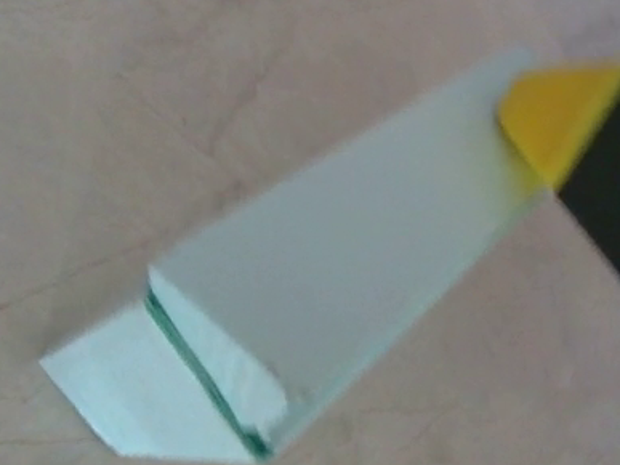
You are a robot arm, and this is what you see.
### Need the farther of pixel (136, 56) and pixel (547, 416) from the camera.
pixel (547, 416)

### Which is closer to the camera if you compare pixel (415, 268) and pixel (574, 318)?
pixel (415, 268)

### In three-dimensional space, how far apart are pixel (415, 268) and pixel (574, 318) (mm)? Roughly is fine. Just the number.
256

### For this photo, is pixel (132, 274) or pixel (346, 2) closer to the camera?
pixel (132, 274)

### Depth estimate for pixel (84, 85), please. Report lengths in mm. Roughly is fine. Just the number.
228

